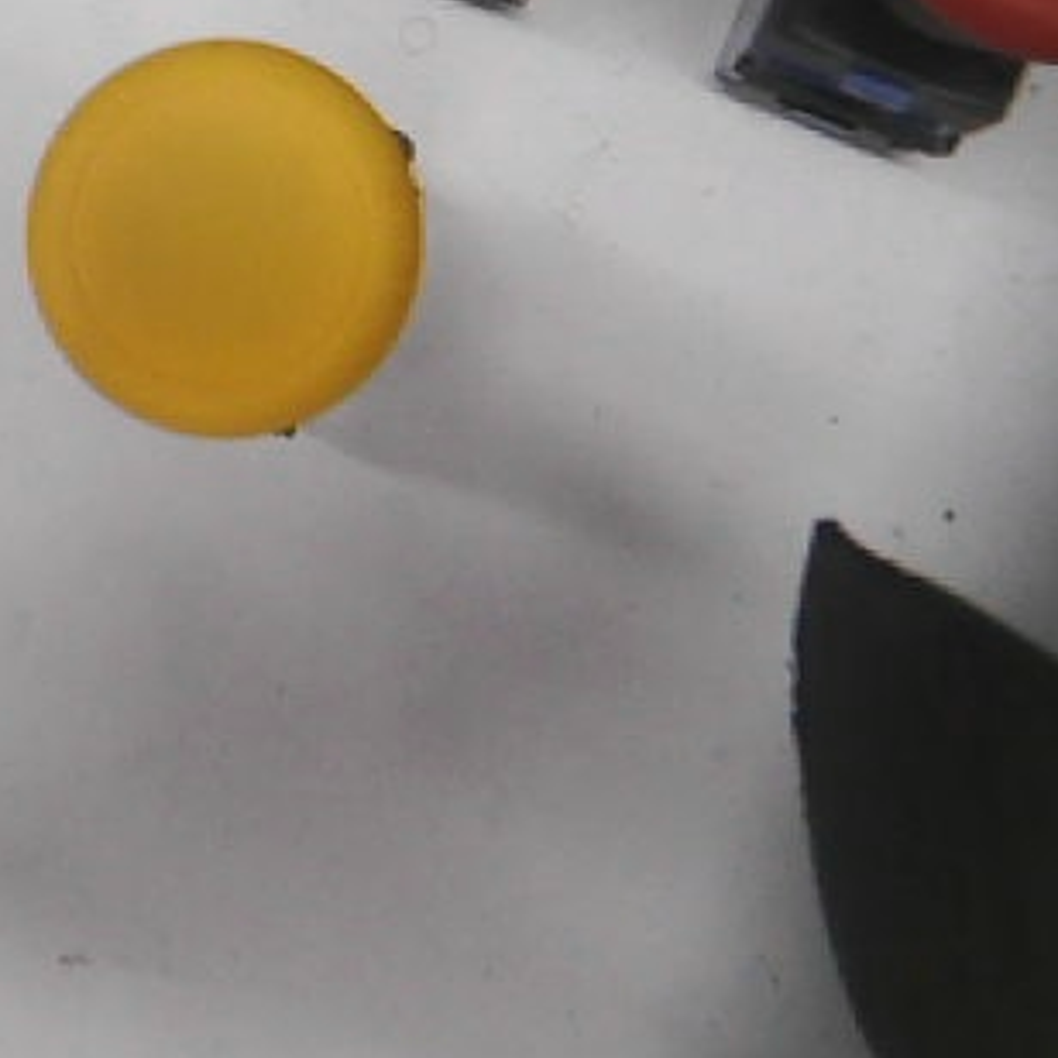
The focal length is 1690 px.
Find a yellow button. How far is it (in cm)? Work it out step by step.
Location: (224, 204)
Opposite edges: (224, 42), (224, 434)
Size in the image = 434 - 42 = 392 px
Actual size ~ 3.7 cm
Distance from the camera = focal length * actual size / size in the image = 1690 * 3.7 / 392 = 16.0 cm
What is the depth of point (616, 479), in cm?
23.1
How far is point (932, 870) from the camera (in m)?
0.10
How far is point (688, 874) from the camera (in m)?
0.23
